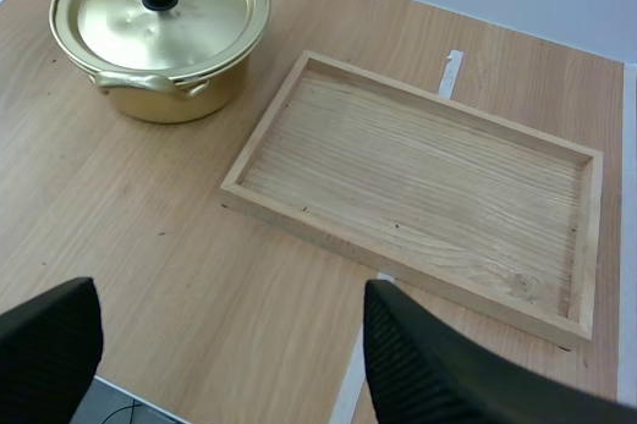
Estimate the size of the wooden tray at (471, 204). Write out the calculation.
True size ~ 25.9 cm
Edge pixels: (261, 118), (595, 255)
Size in pixels = sqrt((595 - 261)**2 + (255 - 118)**2) = 361 px
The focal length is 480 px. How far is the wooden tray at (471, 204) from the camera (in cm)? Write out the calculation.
Distance from the camera = focal length * true size / size in pixels = 480 * 25.9 / 361 = 34.4 cm
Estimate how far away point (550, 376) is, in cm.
30.1
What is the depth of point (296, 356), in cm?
30.2
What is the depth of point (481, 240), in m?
0.344
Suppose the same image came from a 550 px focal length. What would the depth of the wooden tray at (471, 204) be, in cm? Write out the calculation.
Distance from the camera = focal length * true size / size in pixels = 550 * 25.9 / 361 = 39.5 cm
